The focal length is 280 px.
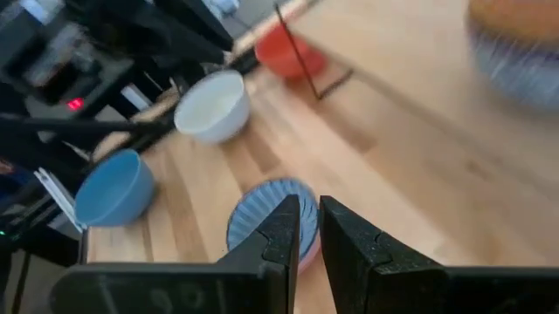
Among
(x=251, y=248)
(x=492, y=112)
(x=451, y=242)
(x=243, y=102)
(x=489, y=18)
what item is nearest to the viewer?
(x=251, y=248)

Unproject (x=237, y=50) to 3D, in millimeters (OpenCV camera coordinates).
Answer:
(-118, -291, 755)

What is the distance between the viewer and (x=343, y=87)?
0.519 meters

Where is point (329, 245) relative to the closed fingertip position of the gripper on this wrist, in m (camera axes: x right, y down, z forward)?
(0.005, 0.009, -0.022)

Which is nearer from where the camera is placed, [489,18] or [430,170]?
[489,18]

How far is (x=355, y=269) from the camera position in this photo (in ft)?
0.215

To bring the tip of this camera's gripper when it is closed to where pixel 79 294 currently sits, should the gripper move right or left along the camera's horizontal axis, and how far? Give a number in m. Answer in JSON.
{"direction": "left", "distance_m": 0.035}

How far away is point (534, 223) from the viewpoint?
10.79 inches

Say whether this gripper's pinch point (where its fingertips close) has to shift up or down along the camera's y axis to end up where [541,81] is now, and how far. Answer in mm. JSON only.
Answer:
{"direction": "up", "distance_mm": 61}

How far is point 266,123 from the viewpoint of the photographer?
54.9cm

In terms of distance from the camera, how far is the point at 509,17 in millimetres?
146

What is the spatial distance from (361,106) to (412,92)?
236 millimetres

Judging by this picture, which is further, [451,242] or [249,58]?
[249,58]

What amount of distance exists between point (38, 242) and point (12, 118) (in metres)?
0.363

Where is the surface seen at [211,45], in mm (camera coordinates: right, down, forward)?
(-50, -82, 205)

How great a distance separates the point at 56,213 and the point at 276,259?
34.76 inches

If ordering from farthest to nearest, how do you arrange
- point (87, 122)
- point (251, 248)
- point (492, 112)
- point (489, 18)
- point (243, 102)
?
point (87, 122)
point (243, 102)
point (492, 112)
point (489, 18)
point (251, 248)

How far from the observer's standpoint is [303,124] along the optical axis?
0.504 meters

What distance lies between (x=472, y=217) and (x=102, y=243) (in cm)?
61.5

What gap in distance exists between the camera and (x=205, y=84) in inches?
22.94

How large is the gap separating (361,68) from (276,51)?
36.3cm

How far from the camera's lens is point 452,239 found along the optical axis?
29.5 centimetres

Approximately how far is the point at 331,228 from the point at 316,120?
1.392 ft

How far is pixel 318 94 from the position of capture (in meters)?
0.532

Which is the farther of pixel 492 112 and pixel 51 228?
pixel 51 228

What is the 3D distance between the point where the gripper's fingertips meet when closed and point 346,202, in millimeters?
279

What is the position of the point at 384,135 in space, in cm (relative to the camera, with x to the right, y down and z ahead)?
(15.4, -3.3, 41.5)
